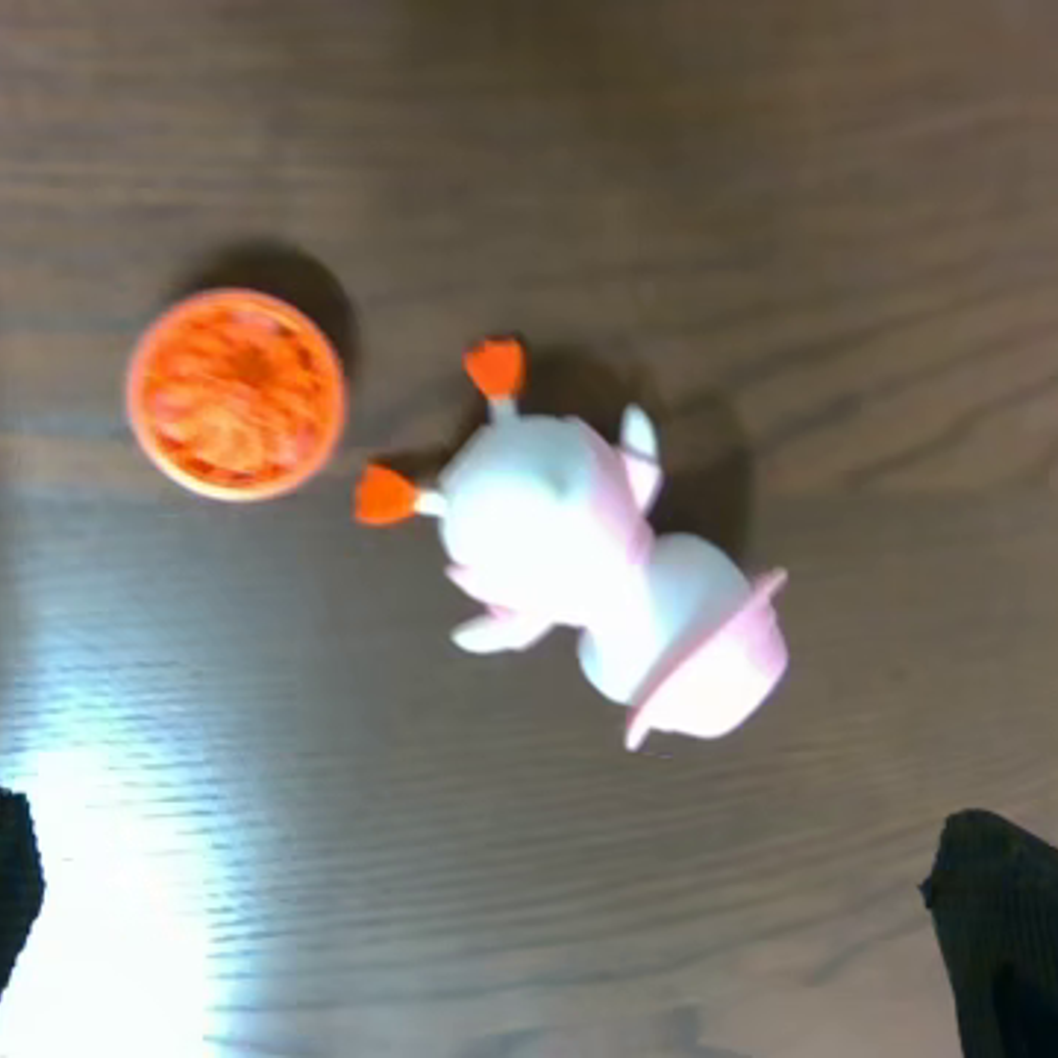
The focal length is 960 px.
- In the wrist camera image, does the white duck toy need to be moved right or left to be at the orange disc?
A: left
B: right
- A: left
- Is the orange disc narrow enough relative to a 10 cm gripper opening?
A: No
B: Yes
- B: Yes
